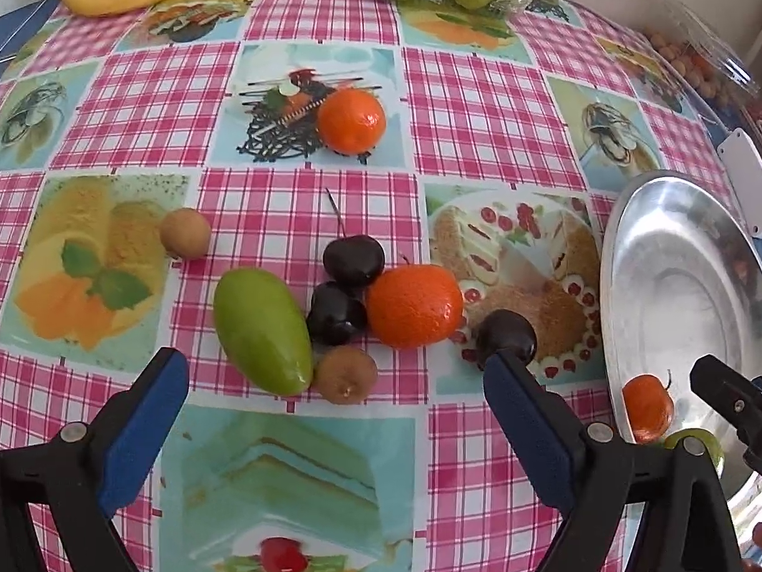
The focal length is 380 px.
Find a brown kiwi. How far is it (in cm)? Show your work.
Position in the image: (345, 373)
Endpoints: (314, 367), (376, 383)
Span in pixels = √((376 - 314)² + (383 - 367)²) = 64 px
Real span ≈ 2.6 cm
Distance from the camera = focal length × real span / span in pixels = 380 × 2.6 / 64 = 15.4 cm
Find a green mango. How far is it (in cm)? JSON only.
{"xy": [261, 330], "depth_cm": 14.2}
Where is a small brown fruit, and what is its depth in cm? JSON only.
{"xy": [185, 234], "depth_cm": 17.1}
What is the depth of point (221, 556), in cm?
12.3
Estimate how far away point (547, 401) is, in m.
0.079
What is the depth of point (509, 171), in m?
0.220
